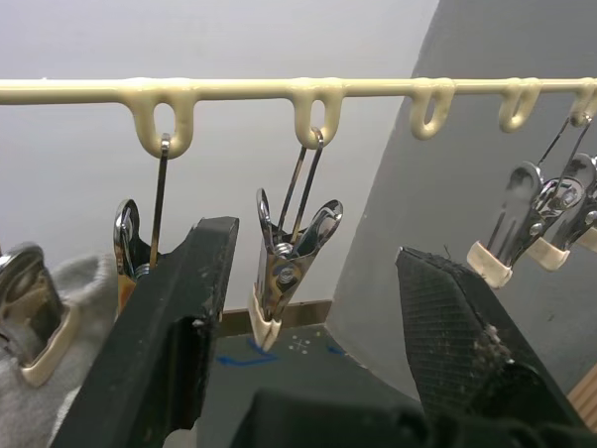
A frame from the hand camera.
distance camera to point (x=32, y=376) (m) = 0.123
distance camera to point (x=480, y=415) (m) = 0.067
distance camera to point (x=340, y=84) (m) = 0.142
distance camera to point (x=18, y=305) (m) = 0.119
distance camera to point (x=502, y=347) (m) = 0.066
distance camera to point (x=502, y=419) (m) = 0.067
